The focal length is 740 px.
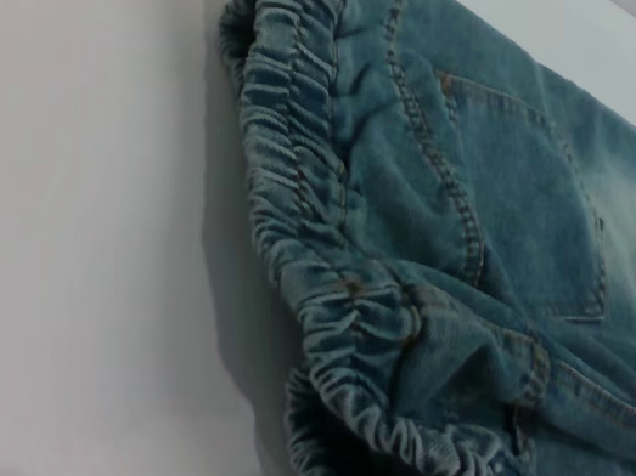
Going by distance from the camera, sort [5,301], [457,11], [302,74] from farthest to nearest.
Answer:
[457,11] > [302,74] > [5,301]

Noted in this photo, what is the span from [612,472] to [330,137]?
7.53 inches

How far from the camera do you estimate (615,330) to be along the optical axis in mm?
401

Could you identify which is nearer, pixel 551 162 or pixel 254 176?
pixel 254 176

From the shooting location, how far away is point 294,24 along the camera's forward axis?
10.98 inches

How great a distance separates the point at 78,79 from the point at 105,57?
0.014 metres

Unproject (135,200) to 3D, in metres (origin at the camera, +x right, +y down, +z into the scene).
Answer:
(-0.058, -0.012, 0.236)

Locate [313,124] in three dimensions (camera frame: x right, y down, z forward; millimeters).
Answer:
(-2, -43, 277)

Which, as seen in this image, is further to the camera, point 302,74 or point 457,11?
point 457,11

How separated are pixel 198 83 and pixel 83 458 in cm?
13.5

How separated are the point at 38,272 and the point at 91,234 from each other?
20 millimetres

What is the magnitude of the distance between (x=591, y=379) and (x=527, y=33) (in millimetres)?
238

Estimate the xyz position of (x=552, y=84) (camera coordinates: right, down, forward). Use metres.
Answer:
(0.143, -0.094, 0.451)

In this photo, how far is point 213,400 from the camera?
9.11 inches

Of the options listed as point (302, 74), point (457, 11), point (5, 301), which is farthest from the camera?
point (457, 11)

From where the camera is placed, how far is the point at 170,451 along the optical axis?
217 mm

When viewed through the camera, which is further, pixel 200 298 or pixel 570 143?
pixel 570 143

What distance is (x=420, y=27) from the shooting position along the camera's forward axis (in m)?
0.354

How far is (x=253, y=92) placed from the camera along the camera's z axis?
265mm

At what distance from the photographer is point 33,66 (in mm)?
226

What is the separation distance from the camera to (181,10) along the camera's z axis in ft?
0.896

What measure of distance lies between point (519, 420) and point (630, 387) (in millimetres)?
76

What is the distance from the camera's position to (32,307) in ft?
0.666
